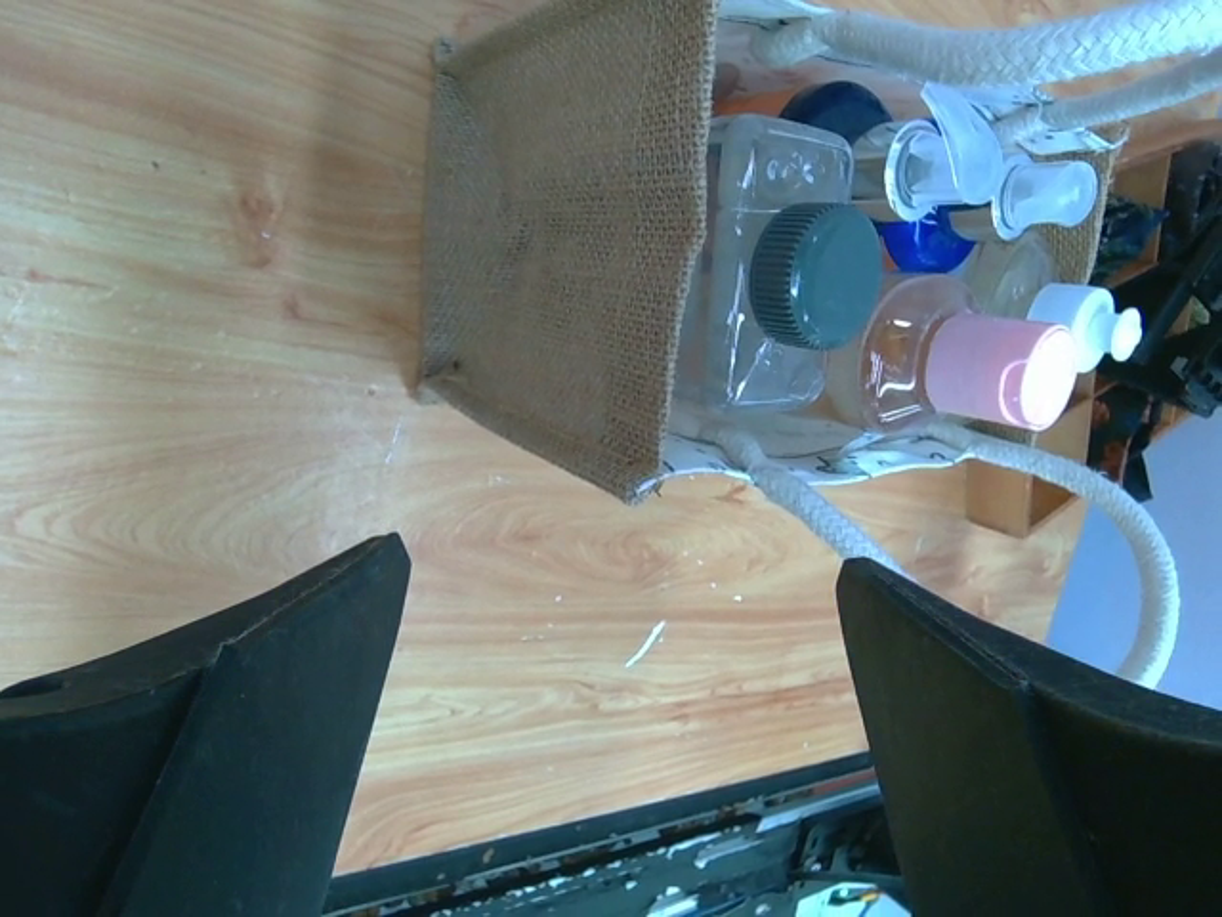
Looking at the pink cap at (x=1003, y=371), how wide is it?
Answer:
0.029 metres
Estimate the actual length of the pink cap at (x=1003, y=371).
Answer:
0.041 metres
Need to know the nearer one: the teal cap at (x=816, y=262) or the pink cap at (x=1003, y=371).
Answer:
the teal cap
